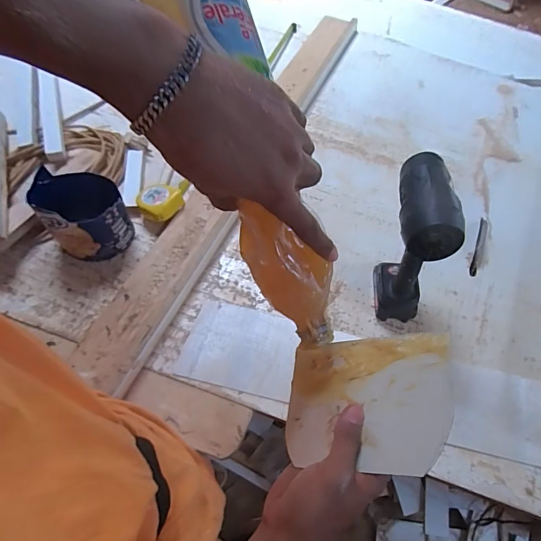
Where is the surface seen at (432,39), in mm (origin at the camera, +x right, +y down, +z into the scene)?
(533, -725, 1278)

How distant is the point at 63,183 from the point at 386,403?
2.208 feet

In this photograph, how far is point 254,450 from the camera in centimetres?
125.1

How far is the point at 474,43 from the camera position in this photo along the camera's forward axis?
1264 millimetres

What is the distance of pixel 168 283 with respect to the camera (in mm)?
719

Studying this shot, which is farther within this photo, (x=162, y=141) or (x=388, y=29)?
(x=388, y=29)

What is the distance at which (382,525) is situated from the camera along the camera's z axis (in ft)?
3.61

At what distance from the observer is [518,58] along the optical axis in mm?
1233

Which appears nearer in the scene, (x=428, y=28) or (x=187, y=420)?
(x=187, y=420)

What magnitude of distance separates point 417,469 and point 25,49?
0.36 meters

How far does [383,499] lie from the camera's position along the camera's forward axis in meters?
1.12

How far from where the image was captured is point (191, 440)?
0.57 metres

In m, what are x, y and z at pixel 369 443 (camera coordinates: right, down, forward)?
(0.082, 0.144, 0.285)

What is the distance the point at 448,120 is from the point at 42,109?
0.95 metres

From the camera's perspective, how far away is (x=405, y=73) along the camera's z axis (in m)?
1.17

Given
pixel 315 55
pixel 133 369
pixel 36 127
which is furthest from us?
pixel 315 55

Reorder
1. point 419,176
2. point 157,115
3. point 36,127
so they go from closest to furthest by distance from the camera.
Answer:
point 157,115 → point 419,176 → point 36,127

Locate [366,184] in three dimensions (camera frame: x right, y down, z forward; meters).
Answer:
(0.231, -0.190, 0.896)

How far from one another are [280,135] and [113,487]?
11.63 inches

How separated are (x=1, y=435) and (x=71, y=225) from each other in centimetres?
49.1

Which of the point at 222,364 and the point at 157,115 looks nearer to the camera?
the point at 157,115

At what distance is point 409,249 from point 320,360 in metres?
0.26

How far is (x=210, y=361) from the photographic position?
2.115 feet
